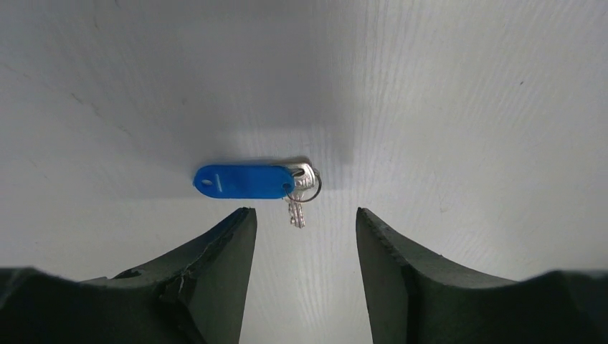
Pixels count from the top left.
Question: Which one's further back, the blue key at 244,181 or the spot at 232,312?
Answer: blue key at 244,181

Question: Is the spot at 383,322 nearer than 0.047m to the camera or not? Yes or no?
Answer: No

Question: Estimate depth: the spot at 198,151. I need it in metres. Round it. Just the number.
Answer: 0.15

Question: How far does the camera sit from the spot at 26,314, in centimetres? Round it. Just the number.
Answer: 3

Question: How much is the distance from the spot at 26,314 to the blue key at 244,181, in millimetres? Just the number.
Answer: 123

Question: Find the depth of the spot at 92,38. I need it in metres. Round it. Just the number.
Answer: 0.11

